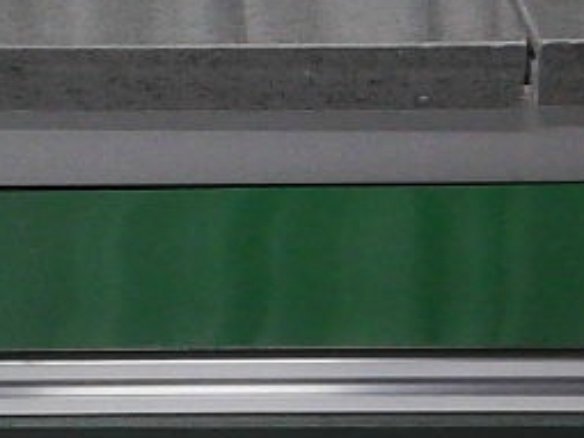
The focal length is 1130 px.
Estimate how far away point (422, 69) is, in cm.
64.1
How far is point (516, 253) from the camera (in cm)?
42.7
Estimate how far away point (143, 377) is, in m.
0.37
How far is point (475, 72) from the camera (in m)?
0.64
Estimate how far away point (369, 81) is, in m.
0.65
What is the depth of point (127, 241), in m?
0.45
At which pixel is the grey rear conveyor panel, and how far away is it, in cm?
(67, 150), 68.9 cm
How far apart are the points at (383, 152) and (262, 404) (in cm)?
34.2
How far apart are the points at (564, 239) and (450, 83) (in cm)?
23.2
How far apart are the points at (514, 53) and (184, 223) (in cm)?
26.0
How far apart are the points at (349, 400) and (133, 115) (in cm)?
36.5
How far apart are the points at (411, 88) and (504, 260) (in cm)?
25.0
